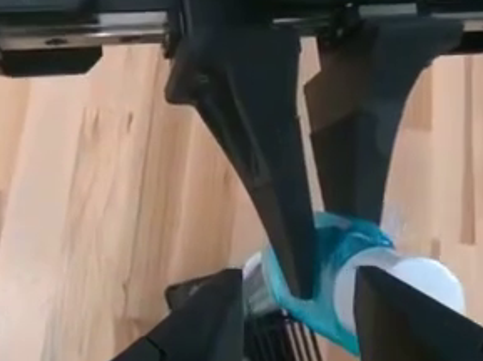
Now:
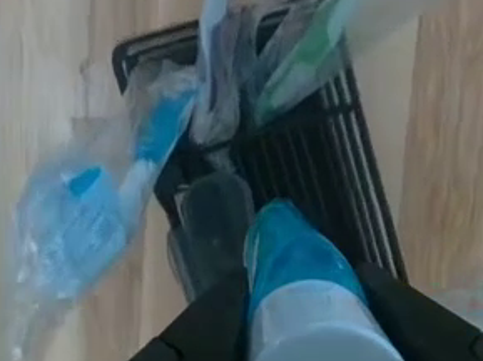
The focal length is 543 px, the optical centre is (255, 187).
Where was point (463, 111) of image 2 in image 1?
hidden
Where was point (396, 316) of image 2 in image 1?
on the gripper
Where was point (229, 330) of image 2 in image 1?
on the gripper
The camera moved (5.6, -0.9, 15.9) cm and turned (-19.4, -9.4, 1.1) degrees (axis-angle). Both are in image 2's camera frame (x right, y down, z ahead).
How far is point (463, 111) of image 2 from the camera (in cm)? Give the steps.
Same point in image 1: hidden, so can't triangulate
Depth by eye ≈ 28.0 cm
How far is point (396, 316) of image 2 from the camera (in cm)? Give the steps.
Same point in image 1: it moves with the camera, so can't triangulate
Depth by eye ≈ 8.1 cm
